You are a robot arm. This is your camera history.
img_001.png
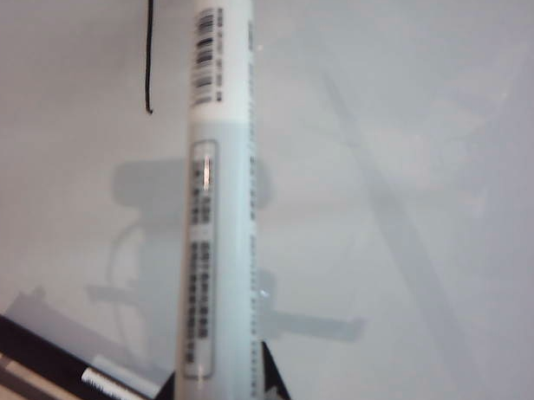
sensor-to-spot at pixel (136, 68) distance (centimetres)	47
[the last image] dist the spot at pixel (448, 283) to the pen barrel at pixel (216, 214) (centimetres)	38
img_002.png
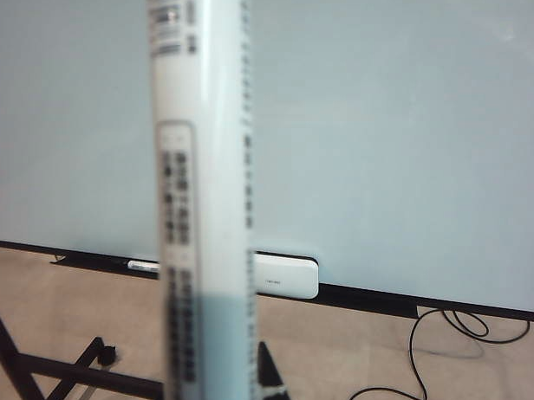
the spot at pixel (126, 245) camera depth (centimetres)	67
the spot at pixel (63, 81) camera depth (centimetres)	54
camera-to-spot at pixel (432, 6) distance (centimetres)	38
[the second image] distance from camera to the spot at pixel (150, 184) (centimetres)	59
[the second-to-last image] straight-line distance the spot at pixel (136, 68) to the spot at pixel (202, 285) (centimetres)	45
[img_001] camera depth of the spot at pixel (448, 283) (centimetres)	40
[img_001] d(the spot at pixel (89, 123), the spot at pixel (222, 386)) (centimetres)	48
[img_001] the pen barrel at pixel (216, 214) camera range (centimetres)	9
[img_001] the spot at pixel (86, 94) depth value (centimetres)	48
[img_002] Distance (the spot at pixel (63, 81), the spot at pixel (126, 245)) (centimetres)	27
